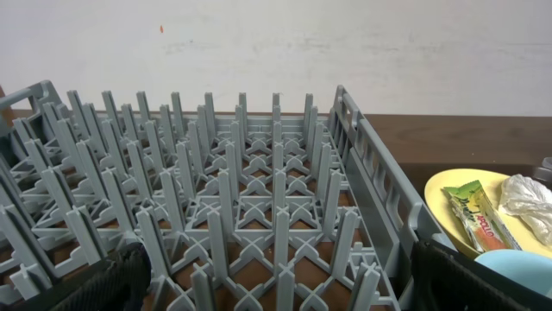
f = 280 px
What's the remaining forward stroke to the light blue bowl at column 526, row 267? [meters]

I'd say 0.094 meters.

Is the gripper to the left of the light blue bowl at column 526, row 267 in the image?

Yes

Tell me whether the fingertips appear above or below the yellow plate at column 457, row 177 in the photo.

In the photo, the fingertips are below the yellow plate at column 457, row 177.

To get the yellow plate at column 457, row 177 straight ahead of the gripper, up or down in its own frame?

It's down in the gripper's frame.

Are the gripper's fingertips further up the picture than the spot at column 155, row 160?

No.

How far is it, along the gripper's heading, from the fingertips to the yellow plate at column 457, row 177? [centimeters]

27.1 centimeters more.

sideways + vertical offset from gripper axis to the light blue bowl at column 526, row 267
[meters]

Go 0.204 meters right and 0.110 meters down.

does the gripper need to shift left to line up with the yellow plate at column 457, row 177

No

